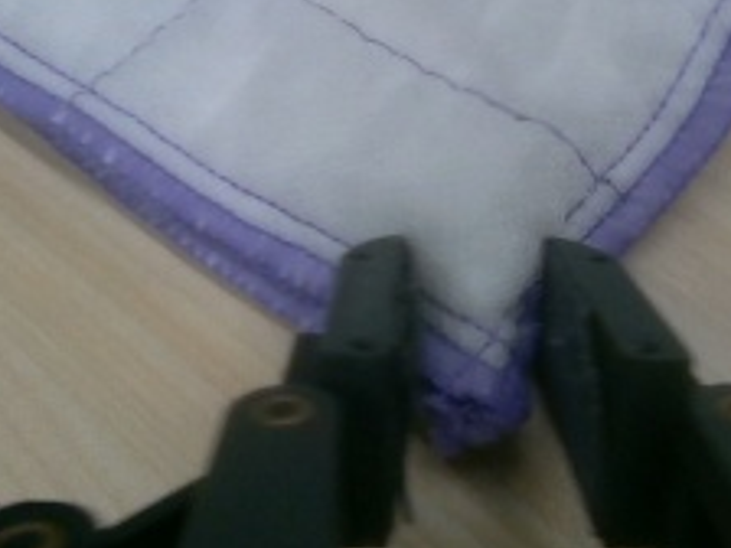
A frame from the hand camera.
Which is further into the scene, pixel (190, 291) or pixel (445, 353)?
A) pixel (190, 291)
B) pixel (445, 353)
A
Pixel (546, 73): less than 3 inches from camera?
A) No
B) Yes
A
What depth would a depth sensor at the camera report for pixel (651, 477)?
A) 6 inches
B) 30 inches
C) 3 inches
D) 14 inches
C
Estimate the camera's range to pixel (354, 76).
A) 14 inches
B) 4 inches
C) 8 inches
B
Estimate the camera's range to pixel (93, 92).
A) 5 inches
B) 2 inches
A
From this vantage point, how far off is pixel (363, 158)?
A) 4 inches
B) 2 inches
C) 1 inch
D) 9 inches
A
